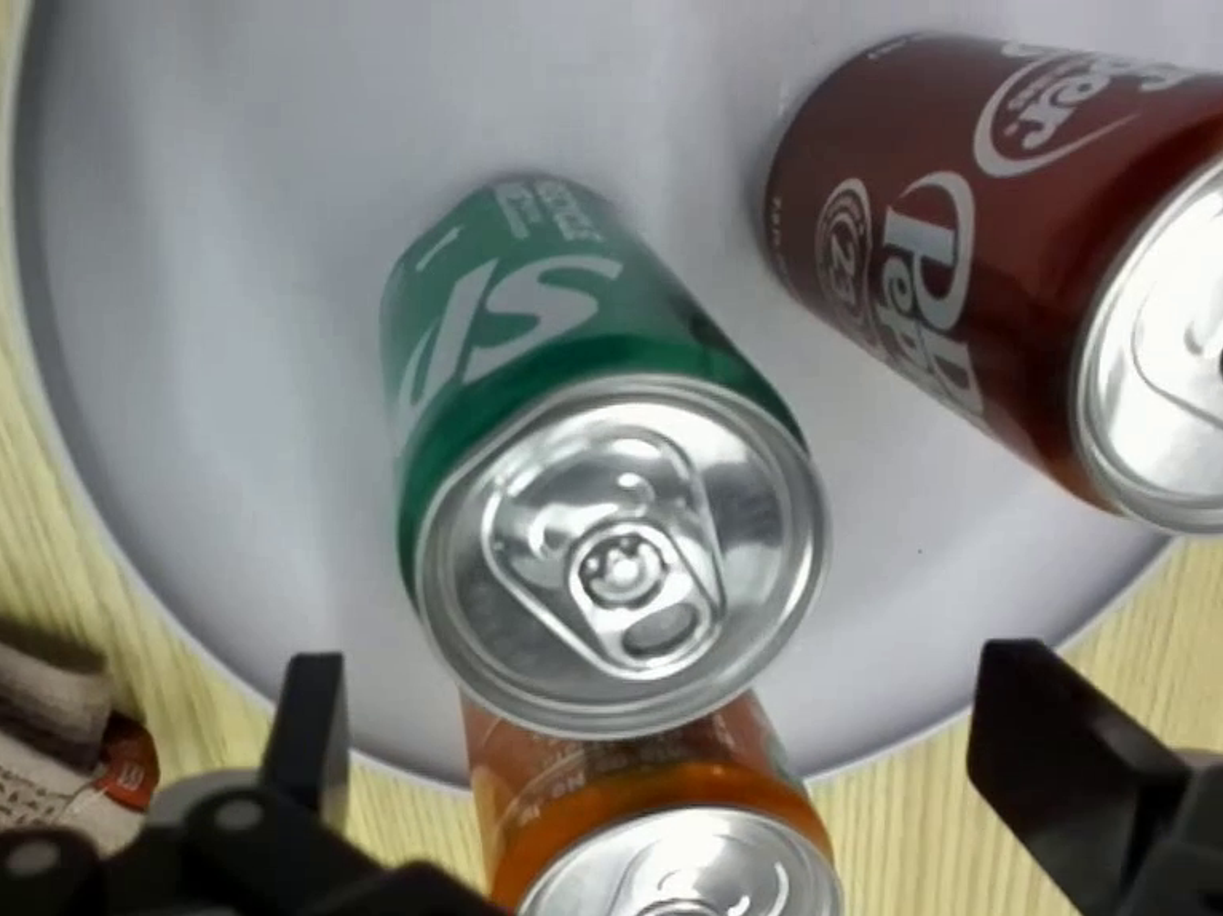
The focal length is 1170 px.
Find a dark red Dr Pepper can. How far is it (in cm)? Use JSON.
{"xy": [1123, 241], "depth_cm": 13.8}
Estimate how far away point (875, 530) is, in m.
0.274
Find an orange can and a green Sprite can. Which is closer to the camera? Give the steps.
Orange can: at (655, 835), depth ~ 17.6 cm
Green Sprite can: at (612, 513), depth ~ 14.6 cm
Depths: 14.6 < 17.6
Closer to the camera: green Sprite can
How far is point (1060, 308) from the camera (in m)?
0.145
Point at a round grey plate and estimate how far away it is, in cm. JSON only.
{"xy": [243, 138], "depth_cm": 22.0}
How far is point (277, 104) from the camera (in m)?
0.217
